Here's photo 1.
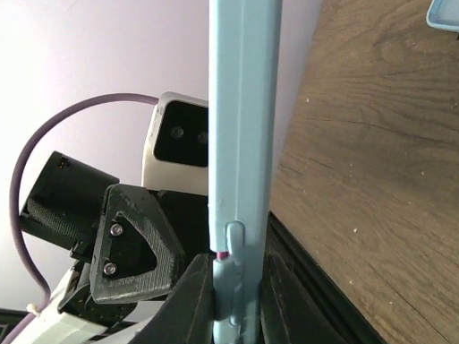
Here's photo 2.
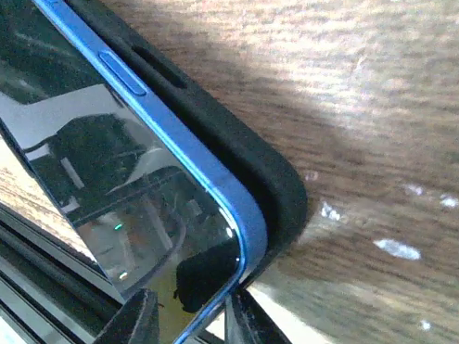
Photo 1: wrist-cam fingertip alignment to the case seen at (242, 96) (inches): 0 to the right, 2 up
